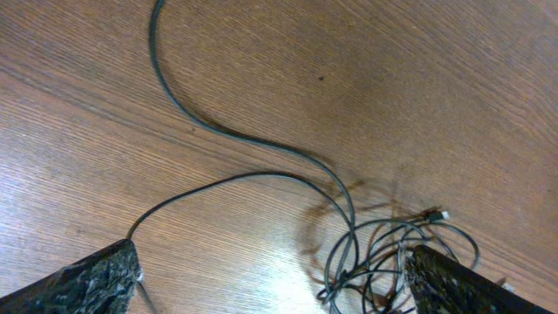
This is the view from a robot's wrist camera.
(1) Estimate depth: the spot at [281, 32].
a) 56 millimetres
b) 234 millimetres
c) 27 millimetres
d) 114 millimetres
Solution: b
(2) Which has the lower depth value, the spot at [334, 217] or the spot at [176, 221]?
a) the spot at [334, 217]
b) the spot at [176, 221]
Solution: b
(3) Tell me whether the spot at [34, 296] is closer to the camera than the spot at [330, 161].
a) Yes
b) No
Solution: a
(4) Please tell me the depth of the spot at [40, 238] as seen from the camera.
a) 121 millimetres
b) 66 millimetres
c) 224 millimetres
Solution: c
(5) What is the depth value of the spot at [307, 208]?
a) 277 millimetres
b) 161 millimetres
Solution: a
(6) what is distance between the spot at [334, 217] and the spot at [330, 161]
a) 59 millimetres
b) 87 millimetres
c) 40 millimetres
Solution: a
